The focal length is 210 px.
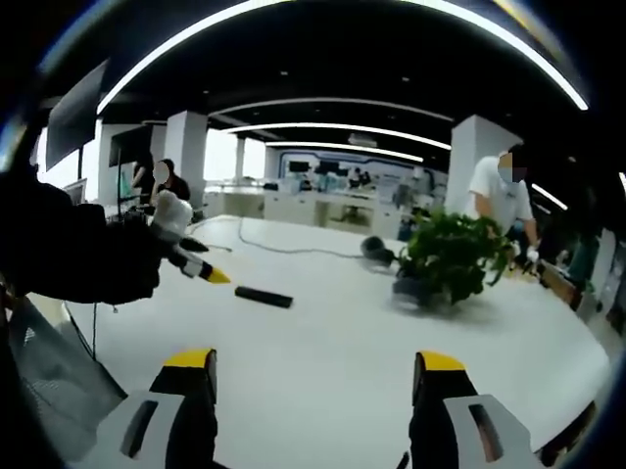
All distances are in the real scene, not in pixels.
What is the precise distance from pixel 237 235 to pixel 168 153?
374.2 cm

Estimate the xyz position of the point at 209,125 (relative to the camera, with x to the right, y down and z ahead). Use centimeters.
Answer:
(-229.5, -249.7, 376.5)

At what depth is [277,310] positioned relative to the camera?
0.44m

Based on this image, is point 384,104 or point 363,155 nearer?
point 384,104

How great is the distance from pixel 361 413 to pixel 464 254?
44.9 centimetres

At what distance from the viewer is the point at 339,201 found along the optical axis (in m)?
2.85

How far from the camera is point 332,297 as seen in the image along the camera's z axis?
516 millimetres

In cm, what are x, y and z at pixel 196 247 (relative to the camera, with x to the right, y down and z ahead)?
(-24.1, 2.2, 38.1)

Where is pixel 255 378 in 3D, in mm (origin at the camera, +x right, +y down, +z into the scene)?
(-91, 221, 256)

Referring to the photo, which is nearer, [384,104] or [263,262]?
[263,262]

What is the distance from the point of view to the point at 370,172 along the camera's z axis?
454.1 centimetres

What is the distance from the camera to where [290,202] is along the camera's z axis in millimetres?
2858

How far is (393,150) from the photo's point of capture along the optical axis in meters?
4.38

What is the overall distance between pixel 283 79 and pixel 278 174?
248.9 cm

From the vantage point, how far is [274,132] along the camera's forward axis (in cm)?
463.4

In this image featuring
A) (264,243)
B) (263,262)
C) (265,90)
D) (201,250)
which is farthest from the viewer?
(265,90)

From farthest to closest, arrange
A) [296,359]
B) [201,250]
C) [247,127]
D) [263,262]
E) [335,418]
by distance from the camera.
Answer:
[247,127] → [263,262] → [201,250] → [296,359] → [335,418]

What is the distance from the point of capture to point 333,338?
0.37 meters

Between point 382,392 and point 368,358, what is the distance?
0.08m

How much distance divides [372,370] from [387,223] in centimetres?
248.3

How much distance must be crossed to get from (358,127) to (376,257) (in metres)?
4.16

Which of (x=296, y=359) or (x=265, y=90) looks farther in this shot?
(x=265, y=90)

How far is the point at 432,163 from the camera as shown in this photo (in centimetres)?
418.0
